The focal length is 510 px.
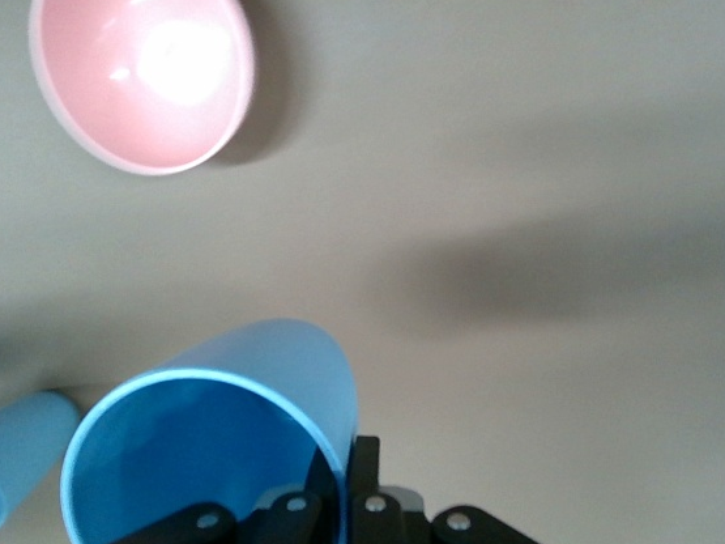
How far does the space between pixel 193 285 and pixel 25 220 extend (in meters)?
0.146

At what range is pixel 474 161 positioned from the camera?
1.154 feet

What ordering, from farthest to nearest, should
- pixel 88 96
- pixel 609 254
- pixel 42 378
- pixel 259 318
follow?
pixel 42 378 → pixel 259 318 → pixel 609 254 → pixel 88 96

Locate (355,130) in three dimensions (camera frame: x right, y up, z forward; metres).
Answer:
(-0.004, 0.099, 0.357)

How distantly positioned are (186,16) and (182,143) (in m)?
0.080

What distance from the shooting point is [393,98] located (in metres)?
0.346

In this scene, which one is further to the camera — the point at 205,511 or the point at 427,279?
the point at 427,279

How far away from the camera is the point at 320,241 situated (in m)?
0.389

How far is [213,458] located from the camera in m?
0.178

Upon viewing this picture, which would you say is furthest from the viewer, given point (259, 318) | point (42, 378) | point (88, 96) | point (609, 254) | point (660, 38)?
point (42, 378)

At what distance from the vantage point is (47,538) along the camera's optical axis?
0.547 meters

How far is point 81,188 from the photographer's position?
40.3 cm

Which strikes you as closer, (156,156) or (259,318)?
(156,156)

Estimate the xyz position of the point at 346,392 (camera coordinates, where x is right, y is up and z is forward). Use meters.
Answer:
(-0.005, -0.039, 0.162)

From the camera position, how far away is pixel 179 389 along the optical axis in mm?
169

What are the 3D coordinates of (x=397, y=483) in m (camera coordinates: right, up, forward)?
(0.033, -0.195, 0.460)

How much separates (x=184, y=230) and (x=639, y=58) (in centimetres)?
34.3

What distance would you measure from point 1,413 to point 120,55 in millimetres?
318

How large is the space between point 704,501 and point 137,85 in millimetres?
562

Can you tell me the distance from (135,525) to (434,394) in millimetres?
308

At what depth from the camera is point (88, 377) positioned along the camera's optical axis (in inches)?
18.38

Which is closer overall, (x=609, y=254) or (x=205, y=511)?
(x=205, y=511)

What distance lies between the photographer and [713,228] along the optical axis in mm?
343
